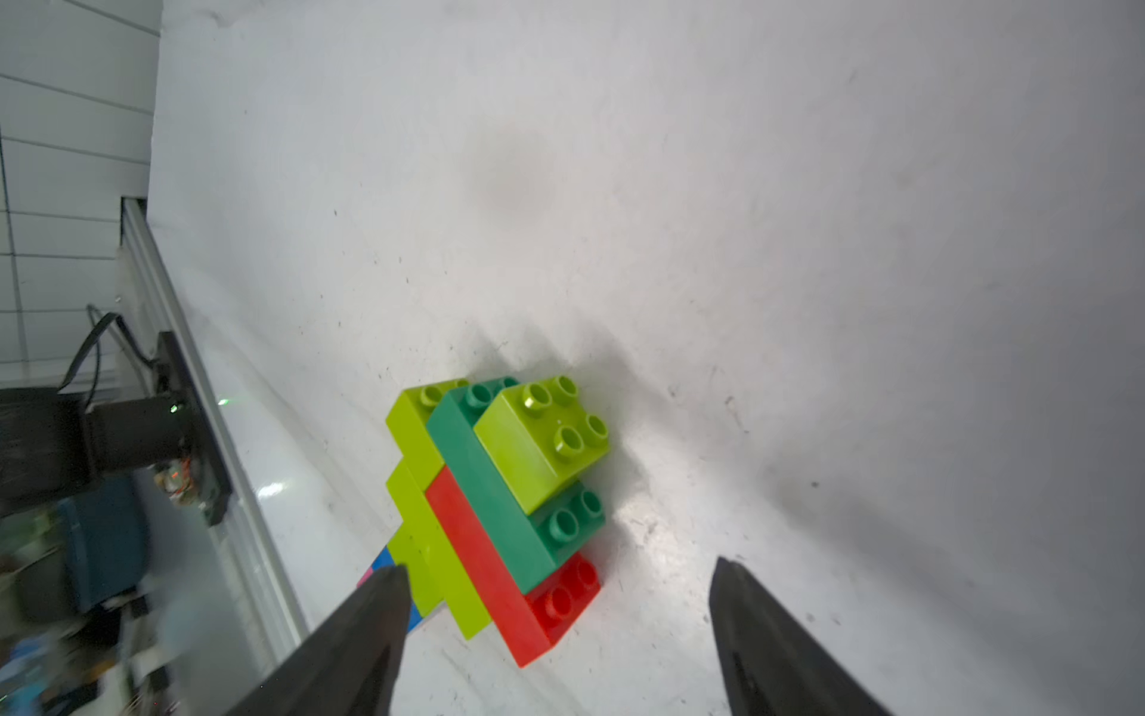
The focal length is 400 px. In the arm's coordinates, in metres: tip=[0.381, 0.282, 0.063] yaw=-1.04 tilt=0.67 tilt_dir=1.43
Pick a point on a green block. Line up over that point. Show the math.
Green block: at (538, 434)
Going straight down, the gripper lands at: (633, 512)
Offset right in the picture ~ -0.020 m
Offset up in the picture ~ 0.028 m
Picture right, in the arm's axes = (cos(yaw), sin(yaw)) = (cos(-1.04), sin(-1.04)) = (0.506, -0.862)
Picture up, in the arm's axes = (-sin(yaw), cos(yaw)) = (0.862, 0.506)
Move = offset right * picture right + offset up * picture up = -0.020 * (0.506, -0.862) + 0.028 * (0.862, 0.506) = (0.014, 0.031) m
Target = tip + move = (0.381, 0.282) + (0.014, 0.031) = (0.395, 0.313) m
Length of the move = sqrt(0.014**2 + 0.031**2) = 0.034 m
Lined up before moving (within 0.02 m)? 0.034 >= 0.02, so no
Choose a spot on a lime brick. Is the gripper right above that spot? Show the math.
Lime brick: at (431, 540)
Going straight down, the gripper lands at: (633, 512)
Offset right in the picture ~ -0.068 m
Offset up in the picture ~ -0.017 m
Picture right, in the arm's axes = (cos(yaw), sin(yaw)) = (cos(-1.04), sin(-1.04)) = (0.506, -0.862)
Picture up, in the arm's axes = (-sin(yaw), cos(yaw)) = (0.862, 0.506)
Move = offset right * picture right + offset up * picture up = -0.068 * (0.506, -0.862) + (-0.017) * (0.862, 0.506) = (-0.049, 0.050) m
Target = tip + move = (0.381, 0.282) + (-0.049, 0.050) = (0.332, 0.332) m
Length of the move = sqrt((-0.049)**2 + 0.050**2) = 0.070 m
Lined up (within 0.02 m)? 0.070 >= 0.02, so no
